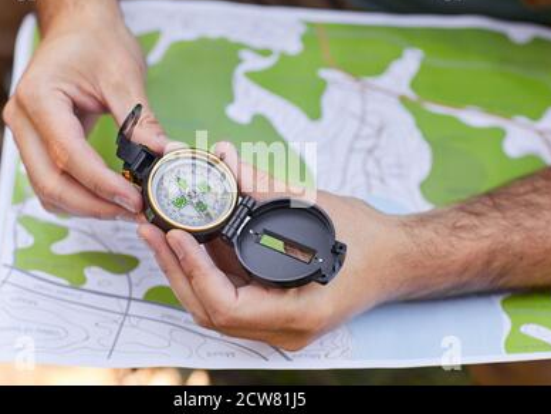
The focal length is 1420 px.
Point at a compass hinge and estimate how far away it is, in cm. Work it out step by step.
Pixel: (237, 218)
Opposite edges: (225, 241), (252, 198)
Size in pixels = √((252 − 225)² + (241 − 198)²) = 51 px
True size ≈ 2.6 cm
Distance = focal length × true size / size in pixels = 1420 × 2.6 / 51 = 72.4 cm
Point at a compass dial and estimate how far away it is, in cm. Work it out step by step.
Pixel: (192, 189)
Opposite edges: (151, 174), (233, 205)
Size in pixels = √((233 − 151)² + (205 − 174)²) = 88 px
True size ≈ 4.6 cm
Distance = focal length × true size / size in pixels = 1420 × 4.6 / 88 = 74.2 cm
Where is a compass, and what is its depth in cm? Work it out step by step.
Pixel: (230, 212)
Opposite edges: (117, 152), (338, 269)
Size in pixels = √((338 − 117)² + (269 − 152)²) = 250 px
True size ≈ 13.1 cm
Distance = focal length × true size / size in pixels = 1420 × 13.1 / 250 = 74.4 cm
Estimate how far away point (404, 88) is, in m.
0.90
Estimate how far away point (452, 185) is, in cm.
85.6
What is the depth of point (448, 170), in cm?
86.2
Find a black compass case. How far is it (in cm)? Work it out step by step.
Pixel: (284, 242)
Opposite edges: (227, 222), (342, 261)
Size in pixels = √((342 − 227)² + (261 − 222)²) = 121 px
True size ≈ 6.3 cm
Distance = focal length × true size / size in pixels = 1420 × 6.3 / 121 = 73.9 cm
